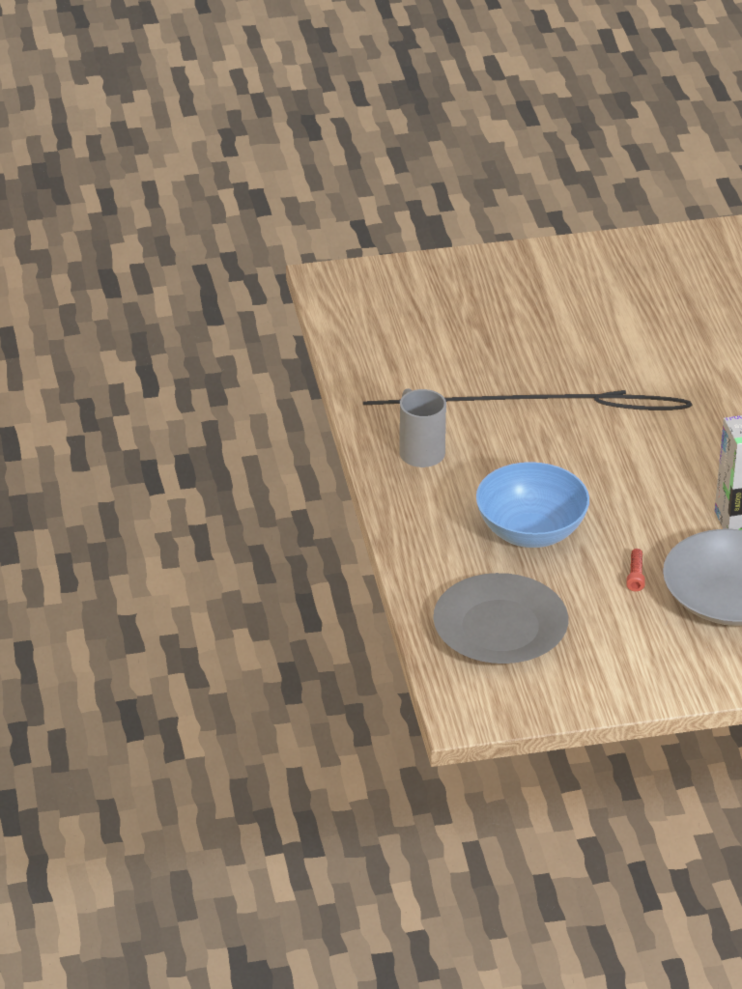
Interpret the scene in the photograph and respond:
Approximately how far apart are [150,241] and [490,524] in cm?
197.1

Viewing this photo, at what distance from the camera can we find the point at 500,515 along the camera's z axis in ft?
13.441

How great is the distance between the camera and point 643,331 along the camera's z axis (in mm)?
4441

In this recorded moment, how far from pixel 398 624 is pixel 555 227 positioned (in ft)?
6.807

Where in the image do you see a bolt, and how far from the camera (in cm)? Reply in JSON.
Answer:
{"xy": [636, 571], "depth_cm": 399.2}

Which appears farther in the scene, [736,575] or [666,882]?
[666,882]

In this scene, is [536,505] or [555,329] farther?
[555,329]

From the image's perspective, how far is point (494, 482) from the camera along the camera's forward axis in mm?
4097

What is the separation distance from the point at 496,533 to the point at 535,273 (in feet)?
2.158

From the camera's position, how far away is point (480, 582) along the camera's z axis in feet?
13.059

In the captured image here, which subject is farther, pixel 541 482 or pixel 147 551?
pixel 147 551

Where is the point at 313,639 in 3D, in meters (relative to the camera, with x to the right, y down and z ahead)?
(-0.096, 0.242, 4.933)

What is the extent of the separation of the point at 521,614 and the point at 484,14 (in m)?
2.819

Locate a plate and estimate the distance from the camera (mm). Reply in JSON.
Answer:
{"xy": [500, 618], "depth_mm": 3941}

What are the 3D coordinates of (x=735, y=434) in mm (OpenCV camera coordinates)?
(490, -81, 3985)

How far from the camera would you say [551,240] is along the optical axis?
4.626 meters

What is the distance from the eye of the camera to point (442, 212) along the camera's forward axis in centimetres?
590.2

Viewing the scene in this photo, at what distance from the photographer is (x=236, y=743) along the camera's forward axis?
4.745 m

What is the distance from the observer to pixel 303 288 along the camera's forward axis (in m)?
4.526
